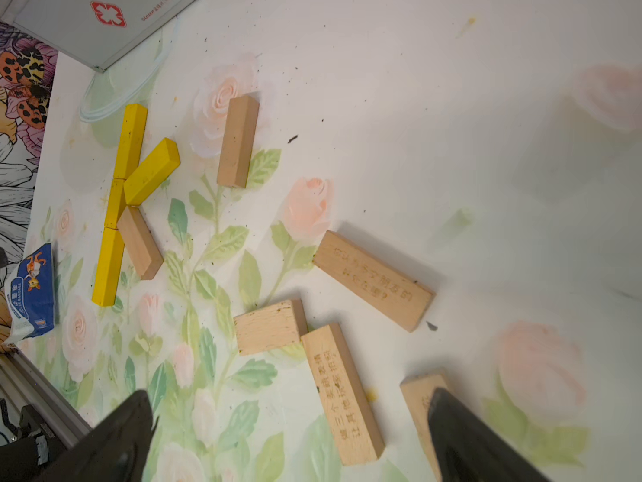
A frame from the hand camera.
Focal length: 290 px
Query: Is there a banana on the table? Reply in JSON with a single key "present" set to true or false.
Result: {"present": false}
Query: Estimate the straight-line distance from the gripper tips to the spot at x=110, y=250.
Result: 13.8 inches
Query: How far must the fingertips go to be at the loose building blocks at x=373, y=279?
Result: 4.1 inches
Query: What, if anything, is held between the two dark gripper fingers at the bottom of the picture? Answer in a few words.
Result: Nothing between the fingers
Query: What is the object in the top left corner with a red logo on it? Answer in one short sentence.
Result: It is a grey box-like object with a red and white emblem.
